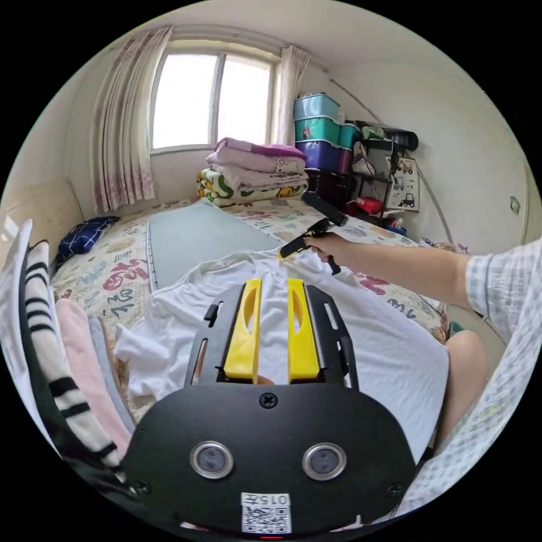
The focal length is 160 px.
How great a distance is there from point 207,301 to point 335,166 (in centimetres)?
251.0

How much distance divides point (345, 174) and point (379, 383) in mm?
2693

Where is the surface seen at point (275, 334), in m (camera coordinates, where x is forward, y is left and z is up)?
(0.378, -0.010, -0.143)

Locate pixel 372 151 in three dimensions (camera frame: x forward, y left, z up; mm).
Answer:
(1779, -1633, 2034)

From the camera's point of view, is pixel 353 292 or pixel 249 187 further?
pixel 249 187

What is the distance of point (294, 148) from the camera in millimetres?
1431

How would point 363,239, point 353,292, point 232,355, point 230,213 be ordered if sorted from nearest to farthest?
point 232,355 < point 353,292 < point 363,239 < point 230,213

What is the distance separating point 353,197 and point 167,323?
3011mm

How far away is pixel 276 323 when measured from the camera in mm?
403

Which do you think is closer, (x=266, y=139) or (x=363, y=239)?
(x=363, y=239)

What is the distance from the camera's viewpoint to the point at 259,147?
118.2 cm

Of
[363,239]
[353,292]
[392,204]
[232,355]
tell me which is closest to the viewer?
[232,355]

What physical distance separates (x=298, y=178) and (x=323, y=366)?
1.876 meters

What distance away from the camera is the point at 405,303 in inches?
19.41

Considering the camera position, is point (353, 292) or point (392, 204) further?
point (392, 204)

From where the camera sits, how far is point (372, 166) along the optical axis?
1702mm

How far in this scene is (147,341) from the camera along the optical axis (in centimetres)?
33.0

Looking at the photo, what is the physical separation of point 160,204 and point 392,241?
98.60 inches

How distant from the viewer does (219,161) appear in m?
1.169

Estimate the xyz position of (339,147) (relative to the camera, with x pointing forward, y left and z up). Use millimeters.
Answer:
(1725, -974, 1872)

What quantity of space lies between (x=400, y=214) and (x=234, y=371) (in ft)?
9.442

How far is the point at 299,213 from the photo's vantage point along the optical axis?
1281 mm

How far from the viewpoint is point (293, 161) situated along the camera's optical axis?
1393 millimetres
